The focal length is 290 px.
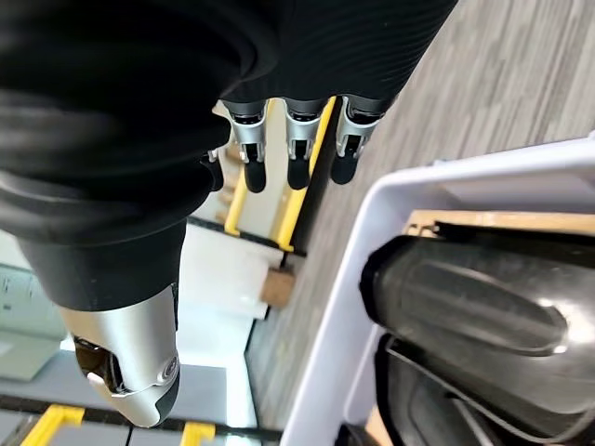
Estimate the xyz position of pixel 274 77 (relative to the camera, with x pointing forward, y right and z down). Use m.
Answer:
(0.079, -0.002, -0.043)

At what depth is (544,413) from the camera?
179 mm

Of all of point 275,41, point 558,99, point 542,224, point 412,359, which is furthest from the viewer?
point 558,99

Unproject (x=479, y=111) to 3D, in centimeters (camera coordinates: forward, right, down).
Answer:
(77.6, 51.7, -33.2)

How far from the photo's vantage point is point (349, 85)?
8.6 centimetres

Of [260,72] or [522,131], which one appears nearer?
[260,72]

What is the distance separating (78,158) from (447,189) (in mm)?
325

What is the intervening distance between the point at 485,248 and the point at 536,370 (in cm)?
9.9

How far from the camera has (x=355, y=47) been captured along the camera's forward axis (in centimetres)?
7.1

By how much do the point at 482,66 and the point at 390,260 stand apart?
0.774 metres

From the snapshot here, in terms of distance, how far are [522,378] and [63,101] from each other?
0.273 meters

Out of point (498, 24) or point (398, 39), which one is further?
point (498, 24)

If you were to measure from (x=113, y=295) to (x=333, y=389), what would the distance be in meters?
0.471

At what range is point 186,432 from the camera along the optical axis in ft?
2.500

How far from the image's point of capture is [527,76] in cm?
67.3

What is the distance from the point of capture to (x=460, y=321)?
25.4 centimetres

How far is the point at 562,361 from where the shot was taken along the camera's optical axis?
17.9cm

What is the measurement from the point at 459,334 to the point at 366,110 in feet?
0.736

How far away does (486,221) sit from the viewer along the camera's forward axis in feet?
0.848

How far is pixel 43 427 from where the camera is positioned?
0.681m

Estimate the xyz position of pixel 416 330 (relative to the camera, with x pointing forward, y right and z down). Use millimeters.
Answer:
(294, 134, 94)

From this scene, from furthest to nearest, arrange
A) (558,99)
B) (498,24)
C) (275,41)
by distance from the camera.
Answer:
1. (498,24)
2. (558,99)
3. (275,41)
